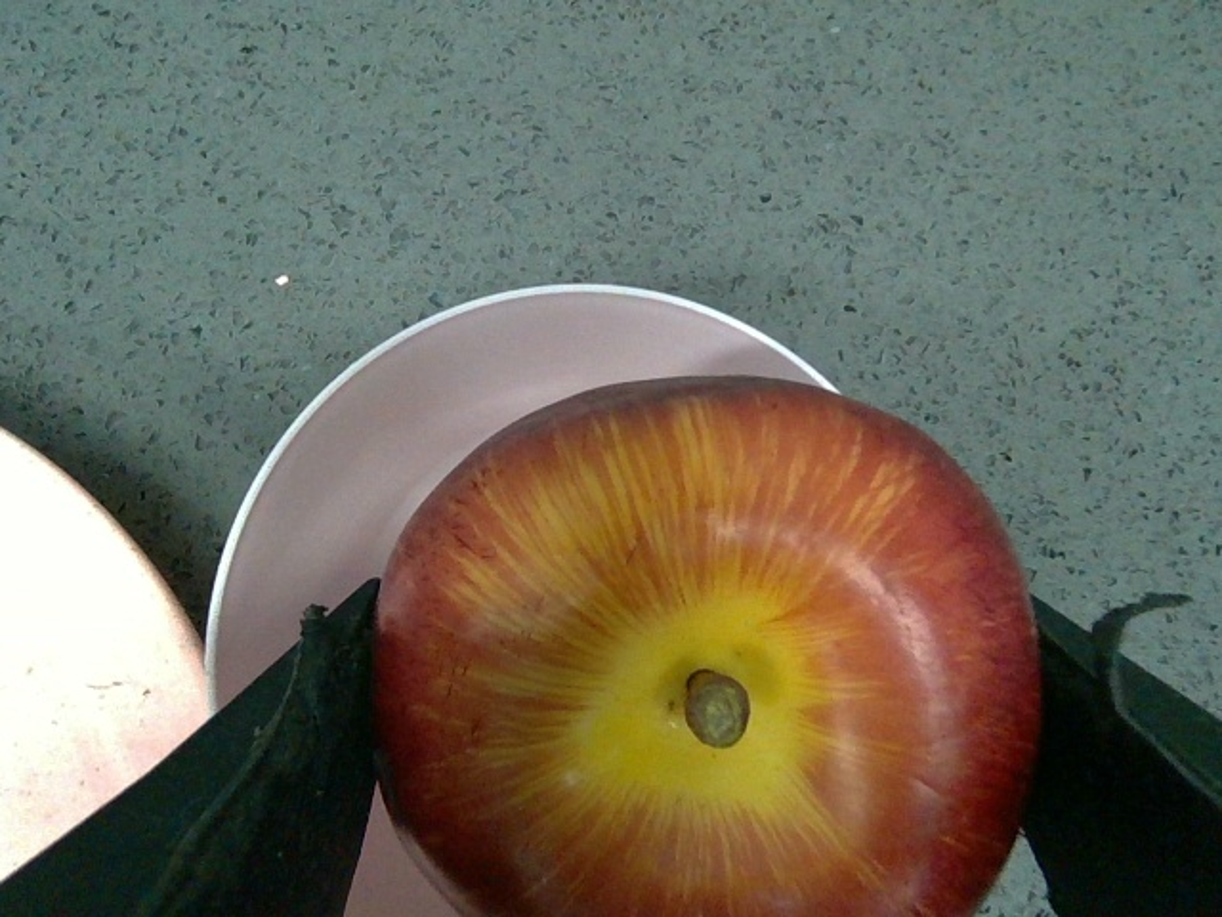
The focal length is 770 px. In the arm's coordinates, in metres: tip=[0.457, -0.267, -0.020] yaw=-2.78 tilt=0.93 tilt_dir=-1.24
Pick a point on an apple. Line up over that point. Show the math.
Apple: pixel (707, 660)
Where the gripper would land: (687, 607)
Gap right in the picture ~ -0.003 m
Gap up in the picture ~ -0.012 m
Picture right, in the arm's axes = (cos(yaw), sin(yaw)) = (cos(-2.78), sin(-2.78)) = (-0.935, -0.354)
Picture up, in the arm's axes = (-sin(yaw), cos(yaw)) = (0.354, -0.935)
Move = gap right * picture right + gap up * picture up = -0.003 * (-0.935, -0.354) + (-0.012) * (0.354, -0.935) = (-0.001, 0.012) m
New position = tip + move = (0.457, -0.267) + (-0.001, 0.012) = (0.456, -0.255) m
Distance to move = sqrt((-0.001)**2 + 0.012**2) = 0.012 m
Lined up before moving (within 0.02 m)? 0.012 < 0.02, so yes
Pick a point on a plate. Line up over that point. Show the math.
Plate: pixel (294, 562)
Where the gripper would land: (687, 607)
Gap right in the picture ~ -0.063 m
Gap up in the picture ~ 0.012 m
Picture right, in the arm's axes = (cos(yaw), sin(yaw)) = (cos(-2.78), sin(-2.78)) = (-0.935, -0.354)
Picture up, in the arm's axes = (-sin(yaw), cos(yaw)) = (0.354, -0.935)
Move = gap right * picture right + gap up * picture up = -0.063 * (-0.935, -0.354) + 0.012 * (0.354, -0.935) = (0.063, 0.011) m
New position = tip + move = (0.457, -0.267) + (0.063, 0.011) = (0.520, -0.256) m
Distance to move = sqrt(0.063**2 + 0.011**2) = 0.064 m
Lined up before moving (within 0.02 m)? 0.064 >= 0.02, so no
